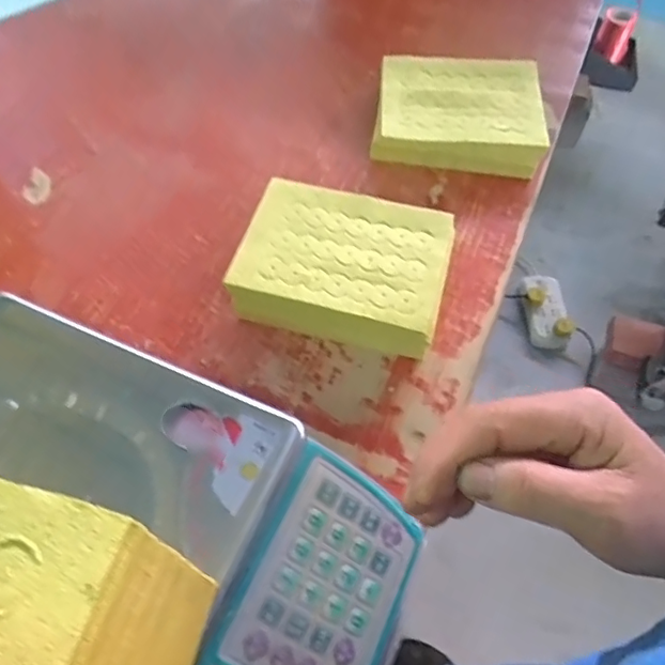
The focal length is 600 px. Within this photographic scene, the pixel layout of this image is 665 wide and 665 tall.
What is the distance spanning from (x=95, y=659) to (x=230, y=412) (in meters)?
0.17

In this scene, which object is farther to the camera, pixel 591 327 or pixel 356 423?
pixel 591 327

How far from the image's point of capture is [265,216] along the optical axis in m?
0.50

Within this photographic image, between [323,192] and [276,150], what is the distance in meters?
0.13

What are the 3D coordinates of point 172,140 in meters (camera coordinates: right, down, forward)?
(-0.162, -0.195, 0.610)

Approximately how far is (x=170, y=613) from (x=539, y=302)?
143.1 cm

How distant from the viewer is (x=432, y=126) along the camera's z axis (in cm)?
57.7

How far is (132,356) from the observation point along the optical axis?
1.221 feet

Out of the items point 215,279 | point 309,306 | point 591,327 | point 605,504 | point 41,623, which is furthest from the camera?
point 591,327

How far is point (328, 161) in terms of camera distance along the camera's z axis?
1.956 feet

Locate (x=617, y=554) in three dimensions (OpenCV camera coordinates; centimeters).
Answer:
(11.9, 9.3, 25.0)

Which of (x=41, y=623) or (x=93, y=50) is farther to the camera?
(x=93, y=50)

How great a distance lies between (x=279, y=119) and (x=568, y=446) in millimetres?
485

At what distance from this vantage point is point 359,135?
621 mm

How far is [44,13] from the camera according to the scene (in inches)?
28.61

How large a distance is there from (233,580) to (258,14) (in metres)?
0.62

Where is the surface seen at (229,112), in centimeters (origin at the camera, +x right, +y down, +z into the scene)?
(-10.9, -23.1, 63.2)

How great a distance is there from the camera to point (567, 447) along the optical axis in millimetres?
254

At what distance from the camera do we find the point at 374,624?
355 millimetres

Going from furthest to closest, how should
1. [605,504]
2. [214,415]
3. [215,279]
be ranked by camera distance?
[215,279], [214,415], [605,504]

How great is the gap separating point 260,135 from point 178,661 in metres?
0.50

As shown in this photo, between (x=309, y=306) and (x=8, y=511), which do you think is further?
(x=309, y=306)

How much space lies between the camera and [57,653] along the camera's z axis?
181mm
